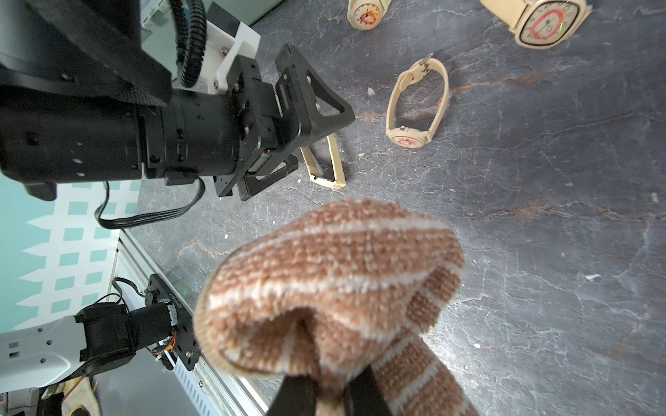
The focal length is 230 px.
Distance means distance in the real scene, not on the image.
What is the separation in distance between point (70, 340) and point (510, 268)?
50.6 centimetres

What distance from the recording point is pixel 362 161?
0.260 metres

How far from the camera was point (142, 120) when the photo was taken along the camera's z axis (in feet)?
0.436

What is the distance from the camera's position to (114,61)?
0.321ft

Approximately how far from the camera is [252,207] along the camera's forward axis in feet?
1.139

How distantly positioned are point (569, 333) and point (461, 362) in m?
0.080

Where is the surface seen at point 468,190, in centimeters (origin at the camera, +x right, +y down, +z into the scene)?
(12.5, -1.0, 20.7)

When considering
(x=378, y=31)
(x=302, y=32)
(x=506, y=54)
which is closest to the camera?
(x=506, y=54)

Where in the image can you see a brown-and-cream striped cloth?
[324, 281]

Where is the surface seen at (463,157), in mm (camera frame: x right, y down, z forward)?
(122, -38, 210)

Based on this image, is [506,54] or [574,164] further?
[506,54]

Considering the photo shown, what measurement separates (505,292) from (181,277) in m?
0.492

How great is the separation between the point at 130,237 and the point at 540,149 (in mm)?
754

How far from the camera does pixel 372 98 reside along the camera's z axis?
257mm

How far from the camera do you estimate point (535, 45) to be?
18.2 centimetres

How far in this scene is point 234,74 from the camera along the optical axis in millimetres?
167

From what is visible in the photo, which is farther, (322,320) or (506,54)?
(506,54)

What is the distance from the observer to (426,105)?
0.228m
